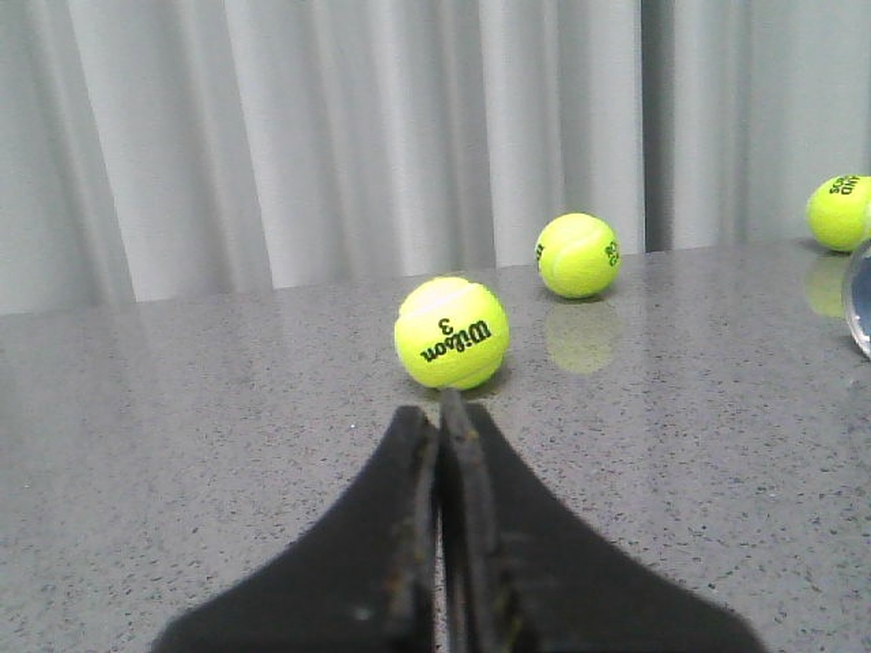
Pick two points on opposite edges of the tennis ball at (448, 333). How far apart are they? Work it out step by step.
Physical size ≈ 6.6 cm
Endpoints: (395, 333), (508, 333)
Size in the image = 508 − 395 = 113 px
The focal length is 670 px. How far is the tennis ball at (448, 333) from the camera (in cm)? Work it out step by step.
Distance from the camera = focal length × physical size ÷ size in the image = 670 × 6.6 ÷ 113 = 39.1 cm
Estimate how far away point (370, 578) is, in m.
0.065
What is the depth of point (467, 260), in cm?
69.5
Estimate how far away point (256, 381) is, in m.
0.449
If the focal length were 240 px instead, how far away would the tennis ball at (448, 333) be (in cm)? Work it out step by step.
Distance from the camera = focal length × physical size ÷ size in the image = 240 × 6.6 ÷ 113 = 14.0 cm
